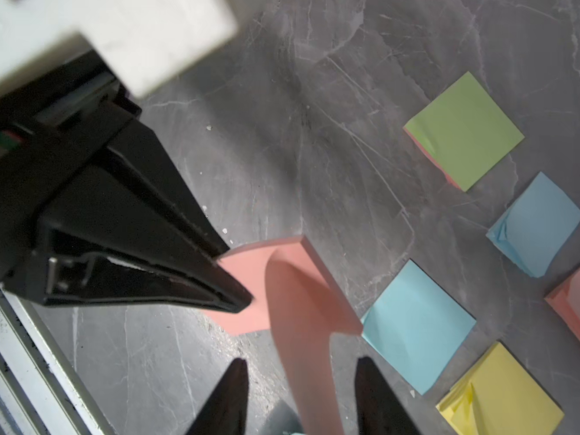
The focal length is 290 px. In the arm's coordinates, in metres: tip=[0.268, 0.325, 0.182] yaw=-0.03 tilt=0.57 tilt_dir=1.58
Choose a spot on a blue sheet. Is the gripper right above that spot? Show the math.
Blue sheet: at (417, 326)
Where the gripper would land: (299, 289)
Offset right in the image ≈ 0.104 m
Offset up in the image ≈ -0.028 m
Image right, in the arm's axes = (cos(yaw), sin(yaw)) = (cos(-0.03), sin(-0.03)) = (1.000, -0.030)
Image up, in the arm's axes = (-sin(yaw), cos(yaw)) = (0.030, 1.000)
Move = offset right × image right + offset up × image up = 0.104 × (1.000, -0.030) + (-0.028) × (0.030, 1.000) = (0.103, -0.031) m
Target = tip + move = (0.268, 0.325) + (0.103, -0.031) = (0.371, 0.294) m
Distance to move = √(0.103² + (-0.031)²) = 0.108 m
Lined up (within 0.02 m)? 0.108 ≥ 0.02, so no
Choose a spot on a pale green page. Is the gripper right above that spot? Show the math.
Pale green page: at (463, 131)
Where the gripper would land: (299, 289)
Offset right in the image ≈ 0.144 m
Offset up in the image ≈ 0.132 m
Image right, in the arm's axes = (cos(yaw), sin(yaw)) = (cos(-0.03), sin(-0.03)) = (1.000, -0.030)
Image up, in the arm's axes = (-sin(yaw), cos(yaw)) = (0.030, 1.000)
Move = offset right × image right + offset up × image up = 0.144 × (1.000, -0.030) + 0.132 × (0.030, 1.000) = (0.148, 0.128) m
Target = tip + move = (0.268, 0.325) + (0.148, 0.128) = (0.416, 0.453) m
Distance to move = √(0.148² + 0.128²) = 0.196 m
Lined up (within 0.02 m)? 0.196 ≥ 0.02, so no
